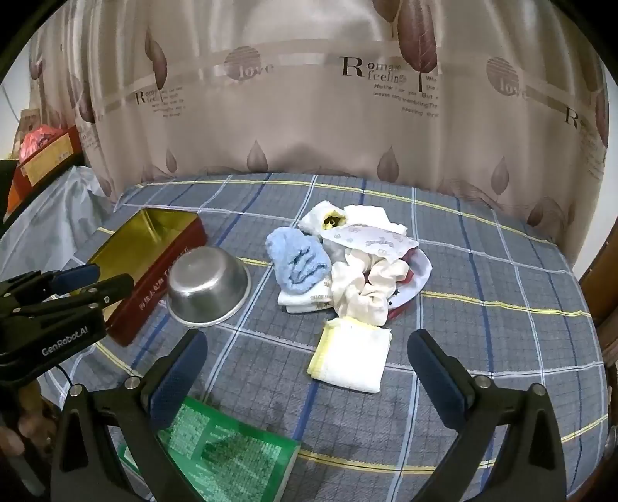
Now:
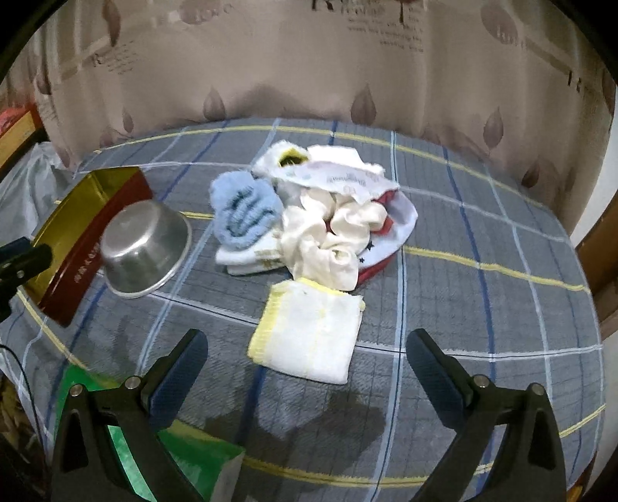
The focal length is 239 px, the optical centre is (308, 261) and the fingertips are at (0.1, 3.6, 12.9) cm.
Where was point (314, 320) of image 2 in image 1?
[356, 347]
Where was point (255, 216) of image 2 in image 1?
[311, 269]
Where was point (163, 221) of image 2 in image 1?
[229, 267]
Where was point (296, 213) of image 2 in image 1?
[343, 268]
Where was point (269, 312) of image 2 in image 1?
[323, 341]
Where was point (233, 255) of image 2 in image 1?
[293, 298]
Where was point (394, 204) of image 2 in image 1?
[414, 259]
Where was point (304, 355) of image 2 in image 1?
[349, 373]
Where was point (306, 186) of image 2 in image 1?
[350, 247]
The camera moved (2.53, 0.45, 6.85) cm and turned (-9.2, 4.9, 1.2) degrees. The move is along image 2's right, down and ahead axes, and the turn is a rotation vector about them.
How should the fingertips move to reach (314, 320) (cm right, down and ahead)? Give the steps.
Match in image 1: (356, 347)
Lens distortion: too large to triangulate
Depth ≈ 16.1 cm
Right of the camera = (x − centre x) × depth ÷ focal length = (314 − 308) × 16.1 ÷ 239 = 0.4 cm
Down from the camera = (y − centre y) × depth ÷ focal length = (320 − 261) × 16.1 ÷ 239 = 4.0 cm
From the fingertips = (right, down, depth) − fingertips = (0.4, 4.0, 16.1) − (0.1, 3.6, 12.9) = (0.3, 0.4, 3.2) cm
Would the fingertips close on that exact spot? no
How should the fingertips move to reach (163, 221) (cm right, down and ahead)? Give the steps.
Match in image 1: (229, 267)
Lens distortion: too large to triangulate
Depth ≈ 21.1 cm
Right of the camera ≈ -14.9 cm
Down from the camera ≈ -4.2 cm
From the fingertips = (right, down, depth) − fingertips = (-14.9, -4.2, 21.1) − (0.1, 3.6, 12.9) = (-15.0, -7.8, 8.2) cm
Would the fingertips close on that exact spot? no
